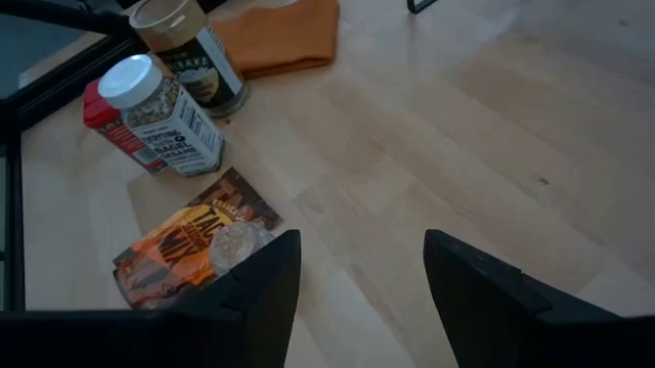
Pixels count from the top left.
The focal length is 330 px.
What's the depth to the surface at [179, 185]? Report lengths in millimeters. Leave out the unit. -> 320
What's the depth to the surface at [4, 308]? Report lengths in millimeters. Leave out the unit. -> 300
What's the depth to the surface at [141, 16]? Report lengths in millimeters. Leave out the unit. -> 279
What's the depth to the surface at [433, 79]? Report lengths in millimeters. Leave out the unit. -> 303
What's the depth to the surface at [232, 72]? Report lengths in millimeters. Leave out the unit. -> 333
